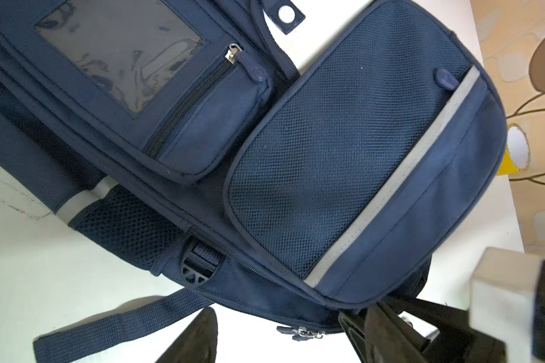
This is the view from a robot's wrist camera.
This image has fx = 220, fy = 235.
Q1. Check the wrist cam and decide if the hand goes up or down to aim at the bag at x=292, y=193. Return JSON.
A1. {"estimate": "up"}

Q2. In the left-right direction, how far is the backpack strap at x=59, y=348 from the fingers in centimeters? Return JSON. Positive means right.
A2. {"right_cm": -18.4}

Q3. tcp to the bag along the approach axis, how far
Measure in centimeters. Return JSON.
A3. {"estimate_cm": 8.0}

